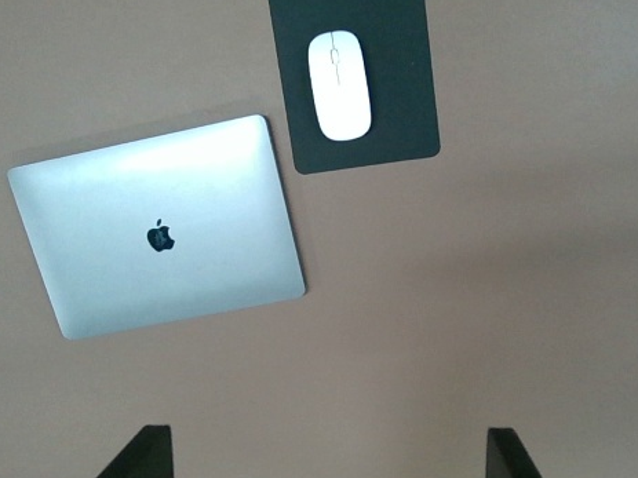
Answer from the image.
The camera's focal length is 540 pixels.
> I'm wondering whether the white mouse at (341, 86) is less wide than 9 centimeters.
Yes.
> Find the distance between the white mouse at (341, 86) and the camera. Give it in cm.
It's 56.5 centimeters away.
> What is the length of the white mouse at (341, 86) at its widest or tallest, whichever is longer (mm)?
114 millimeters or so.
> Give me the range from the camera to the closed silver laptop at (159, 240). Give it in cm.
The depth is 61.7 centimeters.
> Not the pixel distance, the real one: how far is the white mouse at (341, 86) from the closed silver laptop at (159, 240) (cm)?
Around 27.2 centimeters, point to point.
